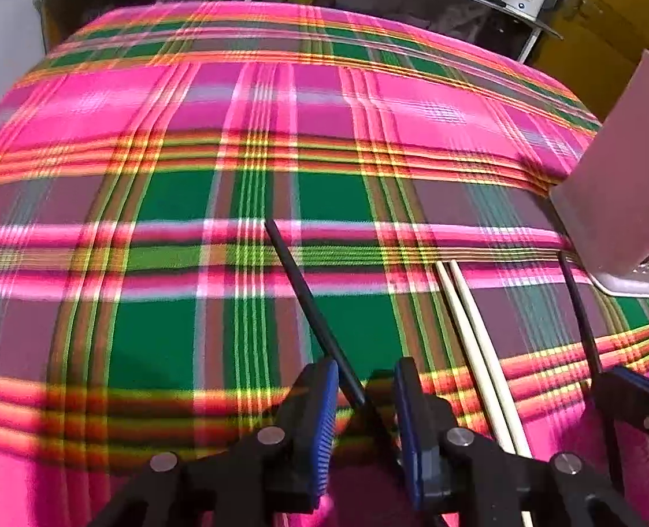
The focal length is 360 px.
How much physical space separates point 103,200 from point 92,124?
0.078m

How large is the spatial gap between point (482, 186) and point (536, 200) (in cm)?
4.8

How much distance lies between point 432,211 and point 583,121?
0.386 metres

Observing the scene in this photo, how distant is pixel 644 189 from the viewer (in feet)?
0.465

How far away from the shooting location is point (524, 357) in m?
0.142

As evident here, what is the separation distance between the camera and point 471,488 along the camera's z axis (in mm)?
58

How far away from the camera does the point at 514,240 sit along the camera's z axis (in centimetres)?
18.4

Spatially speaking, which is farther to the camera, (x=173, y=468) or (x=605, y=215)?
(x=605, y=215)

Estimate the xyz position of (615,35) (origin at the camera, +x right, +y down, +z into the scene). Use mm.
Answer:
(1236, -1057, 923)

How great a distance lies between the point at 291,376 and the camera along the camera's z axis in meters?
0.125

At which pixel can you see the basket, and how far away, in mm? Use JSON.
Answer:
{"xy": [645, 185], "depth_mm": 140}

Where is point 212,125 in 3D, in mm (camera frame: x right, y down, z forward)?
(-69, -84, 198)

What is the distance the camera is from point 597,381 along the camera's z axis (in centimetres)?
12.9

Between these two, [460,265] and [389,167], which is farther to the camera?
[389,167]

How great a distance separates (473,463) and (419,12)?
1609 mm

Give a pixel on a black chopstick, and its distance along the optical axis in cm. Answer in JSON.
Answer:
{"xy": [310, 300], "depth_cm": 14.3}

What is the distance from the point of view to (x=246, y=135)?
7.70 inches

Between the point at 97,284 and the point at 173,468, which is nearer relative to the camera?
the point at 173,468

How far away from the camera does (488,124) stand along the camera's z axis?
26.3cm
